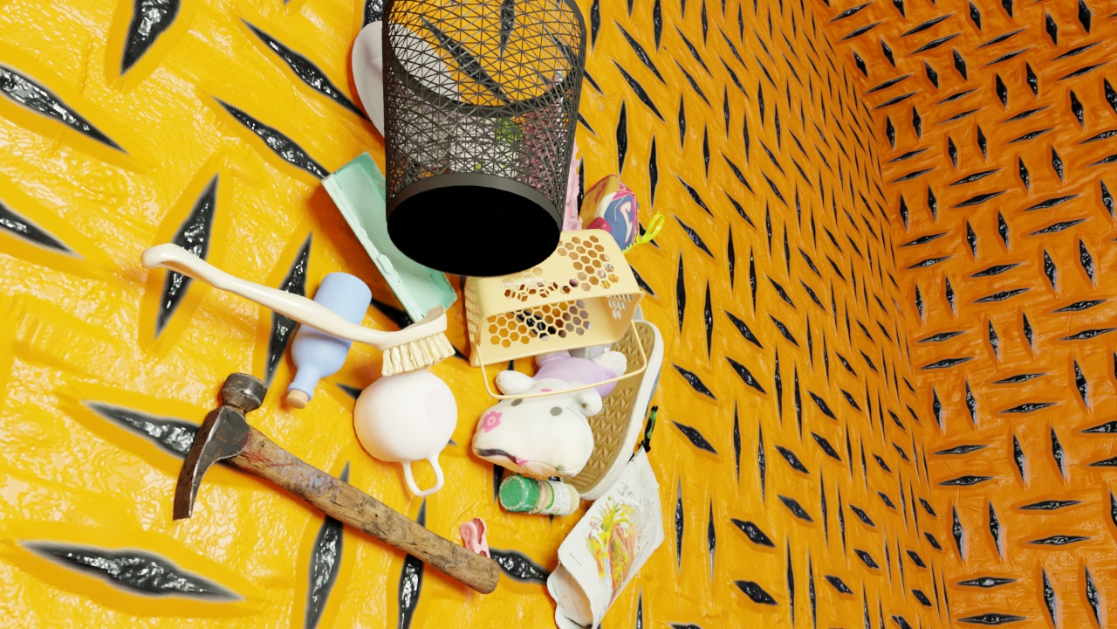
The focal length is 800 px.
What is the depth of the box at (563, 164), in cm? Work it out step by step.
Endpoints: (555, 79), (551, 252)
Real span ≈ 21.8 cm
Span in pixels = √((555 − 551)² + (252 − 79)²) = 173 px
Depth = focal length × real span ÷ span in pixels = 800 × 21.8 ÷ 173 = 100.8 cm
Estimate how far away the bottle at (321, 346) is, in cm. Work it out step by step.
Endpoints: (353, 275), (293, 406)
Real span ≈ 12.9 cm
Span in pixels = √((353 − 293)² + (406 − 275)²) = 144 px
Depth = focal length × real span ÷ span in pixels = 800 × 12.9 ÷ 144 = 71.7 cm
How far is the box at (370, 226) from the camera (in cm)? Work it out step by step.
Endpoints: (351, 160), (448, 308)
Real span ≈ 17.8 cm
Span in pixels = √((448 − 351)² + (308 − 160)²) = 177 px
Depth = focal length × real span ÷ span in pixels = 800 × 17.8 ÷ 177 = 80.5 cm
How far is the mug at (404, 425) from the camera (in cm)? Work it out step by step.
Endpoints: (419, 370), (420, 496)
Real span ≈ 12.0 cm
Span in pixels = √((420 − 419)² + (496 − 370)²) = 126 px
Depth = focal length × real span ÷ span in pixels = 800 × 12.0 ÷ 126 = 76.2 cm
